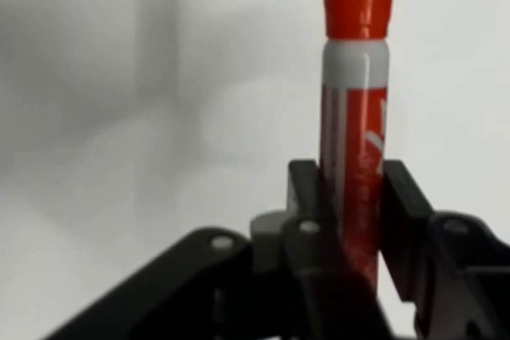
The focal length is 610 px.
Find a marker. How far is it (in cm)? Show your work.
Location: (356, 63)
Endpoints: (321, 100), (386, 104)
Size in pixels = √((386 − 321)² + (104 − 100)²) = 65 px
True size ≈ 1.6 cm
Distance = focal length × true size / size in pixels = 610 × 1.6 / 65 = 15.0 cm
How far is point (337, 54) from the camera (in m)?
0.15
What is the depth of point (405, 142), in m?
0.30
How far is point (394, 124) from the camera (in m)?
0.30
